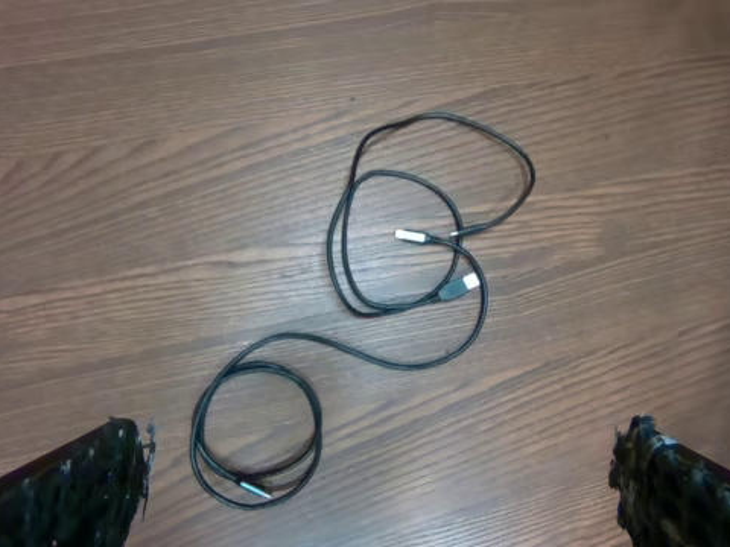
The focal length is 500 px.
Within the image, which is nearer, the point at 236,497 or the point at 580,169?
the point at 236,497

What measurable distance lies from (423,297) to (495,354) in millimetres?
88

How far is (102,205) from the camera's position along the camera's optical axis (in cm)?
45.7

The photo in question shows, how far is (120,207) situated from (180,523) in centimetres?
28.3

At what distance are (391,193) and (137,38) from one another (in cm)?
28.5

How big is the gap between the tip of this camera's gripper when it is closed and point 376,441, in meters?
0.37

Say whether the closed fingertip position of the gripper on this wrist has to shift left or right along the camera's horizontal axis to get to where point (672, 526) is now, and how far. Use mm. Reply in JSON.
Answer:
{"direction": "right", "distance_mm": 48}

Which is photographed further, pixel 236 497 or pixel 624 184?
pixel 624 184

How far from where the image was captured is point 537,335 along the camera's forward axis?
1.552 feet

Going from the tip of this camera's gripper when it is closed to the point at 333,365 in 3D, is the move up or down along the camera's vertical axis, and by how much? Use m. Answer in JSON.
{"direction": "down", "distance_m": 0.050}

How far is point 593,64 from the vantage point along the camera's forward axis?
0.52 metres

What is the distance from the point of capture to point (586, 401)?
468 mm

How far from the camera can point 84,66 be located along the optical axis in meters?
0.47

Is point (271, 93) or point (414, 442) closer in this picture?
point (414, 442)

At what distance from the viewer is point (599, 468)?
18.13 inches

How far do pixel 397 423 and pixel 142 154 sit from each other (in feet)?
1.12

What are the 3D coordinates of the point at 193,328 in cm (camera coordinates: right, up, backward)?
(-15.2, -5.0, -44.9)

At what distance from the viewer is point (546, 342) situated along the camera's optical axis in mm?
473

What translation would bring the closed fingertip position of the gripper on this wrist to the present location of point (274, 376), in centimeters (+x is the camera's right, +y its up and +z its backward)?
(-8.4, -5.9, -35.4)

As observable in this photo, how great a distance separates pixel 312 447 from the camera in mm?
437

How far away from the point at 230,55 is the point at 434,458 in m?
0.43

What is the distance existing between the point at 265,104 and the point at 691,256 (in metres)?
0.46

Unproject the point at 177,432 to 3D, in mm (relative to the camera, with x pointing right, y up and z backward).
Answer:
(-163, -138, -436)

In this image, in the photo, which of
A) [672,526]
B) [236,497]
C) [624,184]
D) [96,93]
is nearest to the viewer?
[672,526]

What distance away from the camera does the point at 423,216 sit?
18.90 inches

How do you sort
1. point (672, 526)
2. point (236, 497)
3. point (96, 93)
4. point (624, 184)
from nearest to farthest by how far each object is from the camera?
point (672, 526) → point (236, 497) → point (96, 93) → point (624, 184)

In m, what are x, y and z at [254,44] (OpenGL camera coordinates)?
(-0.108, 0.225, -0.490)
